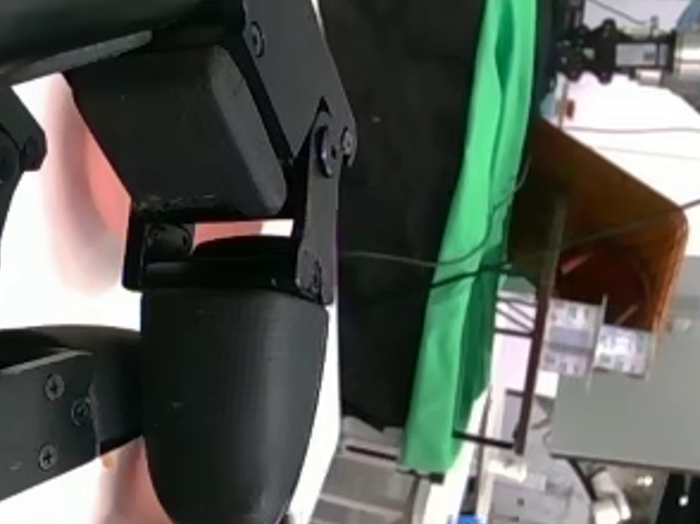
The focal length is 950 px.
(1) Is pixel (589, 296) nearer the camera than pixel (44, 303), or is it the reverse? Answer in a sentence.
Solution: In this photo, of pixel (589, 296) and pixel (44, 303), the one closer to the camera is pixel (44, 303).
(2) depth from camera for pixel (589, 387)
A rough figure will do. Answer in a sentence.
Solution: The z-distance from the camera to pixel (589, 387) is 1626 millimetres.
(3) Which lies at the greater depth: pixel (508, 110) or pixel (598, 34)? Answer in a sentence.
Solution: Of pixel (508, 110) and pixel (598, 34), the more distant from the viewpoint is pixel (598, 34).
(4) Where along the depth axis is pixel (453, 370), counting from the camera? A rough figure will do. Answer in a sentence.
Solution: The depth of pixel (453, 370) is 1117 millimetres.
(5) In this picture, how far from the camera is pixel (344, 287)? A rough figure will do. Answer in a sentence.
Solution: Relative to the camera, pixel (344, 287) sits at a depth of 1092 millimetres.
